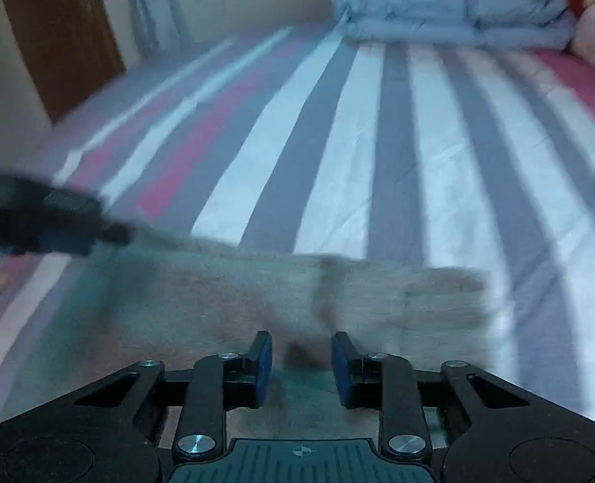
**Question:** Please determine whether pixel x=314, y=324 is closer to the camera than pixel x=453, y=180.
**Answer:** yes

**Question:** Depth estimate for pixel x=291, y=83, please. In inches, please. Tell me briefly.
**Answer:** 21.7 in, roughly.

**Question:** Taking 7.7 in as the threshold, is pixel x=403, y=136 beyond it from the camera?
**Answer:** yes

**Question:** From this vantage point, how far off is pixel x=367, y=321 (inches)? Tell me briefly.
**Answer:** Somewhere near 6.9 in.

**Question:** Looking at this photo, what's the depth of pixel x=416, y=242 (inches)? Tell me briefly.
**Answer:** 9.5 in from the camera.

**Question:** From this vantage point, how far off is pixel x=513, y=444 (inches)? Tell me briefly.
**Answer:** Its depth is about 2.0 in.

**Question:** How much distance lies between pixel x=367, y=321 and pixel x=314, y=324, point to point (inches)? Tell me briefly.
**Answer:** They're about 1.1 in apart.

